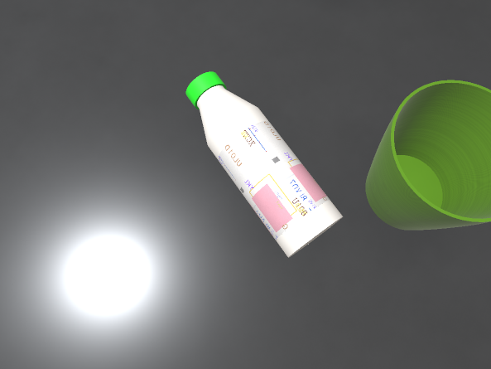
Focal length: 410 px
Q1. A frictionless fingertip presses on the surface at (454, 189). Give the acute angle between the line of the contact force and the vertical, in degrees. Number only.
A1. 80

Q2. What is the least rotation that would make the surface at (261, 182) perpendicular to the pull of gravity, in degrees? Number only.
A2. 32

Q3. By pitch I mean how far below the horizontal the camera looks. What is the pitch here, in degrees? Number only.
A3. 73

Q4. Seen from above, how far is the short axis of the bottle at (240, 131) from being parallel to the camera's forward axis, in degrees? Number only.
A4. 55

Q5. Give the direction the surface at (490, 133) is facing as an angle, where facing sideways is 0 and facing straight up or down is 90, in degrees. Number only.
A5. 7

